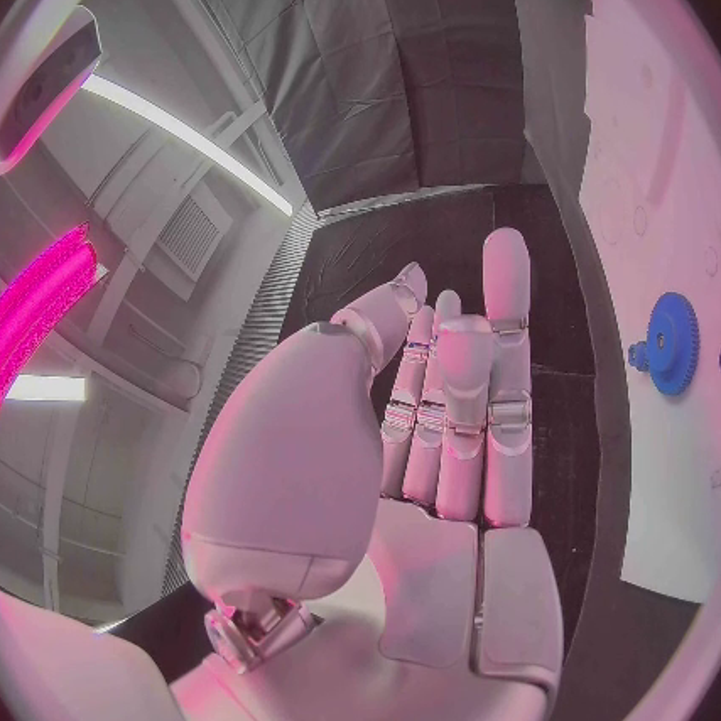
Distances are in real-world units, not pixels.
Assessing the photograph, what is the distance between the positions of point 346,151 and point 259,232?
3.904 ft

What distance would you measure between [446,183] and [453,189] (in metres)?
0.04

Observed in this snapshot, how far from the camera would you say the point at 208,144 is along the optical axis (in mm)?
957

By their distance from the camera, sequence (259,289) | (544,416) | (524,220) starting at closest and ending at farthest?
(544,416) → (524,220) → (259,289)

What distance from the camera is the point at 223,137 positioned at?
4.319 ft

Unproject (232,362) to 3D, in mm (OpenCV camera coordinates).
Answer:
(-758, 5, 1223)

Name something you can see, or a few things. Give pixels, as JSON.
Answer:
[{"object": "gear", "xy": [671, 343]}]

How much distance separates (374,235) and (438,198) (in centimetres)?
36.5

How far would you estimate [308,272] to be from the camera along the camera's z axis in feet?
3.92

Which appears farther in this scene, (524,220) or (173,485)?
(173,485)

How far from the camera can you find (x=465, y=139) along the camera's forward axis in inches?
31.07

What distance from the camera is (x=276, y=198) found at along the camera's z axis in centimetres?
152.6

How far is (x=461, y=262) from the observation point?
0.82m

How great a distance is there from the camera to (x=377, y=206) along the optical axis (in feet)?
3.86

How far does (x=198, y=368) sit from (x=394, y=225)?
4.782 ft

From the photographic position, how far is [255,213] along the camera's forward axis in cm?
192.8

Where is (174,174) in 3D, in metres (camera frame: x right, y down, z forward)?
(-1.222, -0.994, 1.022)

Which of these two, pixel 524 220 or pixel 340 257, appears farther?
pixel 340 257
